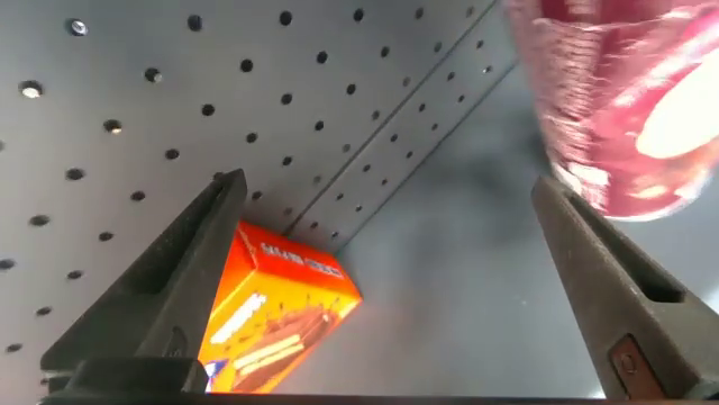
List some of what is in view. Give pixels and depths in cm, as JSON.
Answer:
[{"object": "orange box", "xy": [275, 315], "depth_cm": 19.7}]

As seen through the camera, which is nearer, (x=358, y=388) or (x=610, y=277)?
(x=610, y=277)

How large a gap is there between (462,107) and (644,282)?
180 millimetres

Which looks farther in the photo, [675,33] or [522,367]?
[522,367]

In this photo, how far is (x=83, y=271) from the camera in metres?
0.167

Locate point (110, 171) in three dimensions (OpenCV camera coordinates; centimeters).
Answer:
(-10.1, -1.4, 14.7)

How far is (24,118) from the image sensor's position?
0.120 m

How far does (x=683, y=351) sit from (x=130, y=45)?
0.557ft

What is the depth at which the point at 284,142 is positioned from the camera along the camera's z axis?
18.4 centimetres

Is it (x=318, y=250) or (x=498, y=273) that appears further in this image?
(x=318, y=250)

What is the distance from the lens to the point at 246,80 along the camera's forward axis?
0.506 ft

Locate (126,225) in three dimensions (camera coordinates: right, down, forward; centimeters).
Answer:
(-10.6, 0.9, 16.5)

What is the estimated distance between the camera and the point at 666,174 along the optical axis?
15.1cm

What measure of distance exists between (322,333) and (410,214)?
98mm

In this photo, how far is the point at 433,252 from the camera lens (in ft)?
0.761

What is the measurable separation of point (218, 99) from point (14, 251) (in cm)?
10.1

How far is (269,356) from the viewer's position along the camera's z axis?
0.220m

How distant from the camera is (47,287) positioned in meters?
0.162
